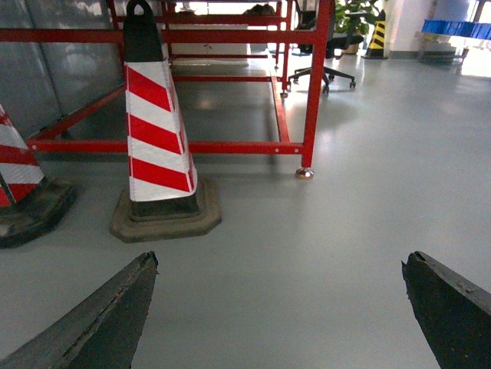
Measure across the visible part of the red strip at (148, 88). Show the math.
Actual size: about 5.5 cm
Edge pixels: (143, 98), (152, 81)
Size in pixels = sqrt((152 - 143)^2 + (98 - 81)^2) = 19 px
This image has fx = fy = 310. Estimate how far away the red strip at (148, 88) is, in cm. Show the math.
Distance = focal length * actual size / size in pixels = 310 * 5.5 / 19 = 89.7 cm
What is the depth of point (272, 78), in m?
2.499
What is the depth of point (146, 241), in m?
0.992
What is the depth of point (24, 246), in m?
0.966
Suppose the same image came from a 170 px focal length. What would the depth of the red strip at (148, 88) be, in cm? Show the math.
Distance = focal length * actual size / size in pixels = 170 * 5.5 / 19 = 49.2 cm
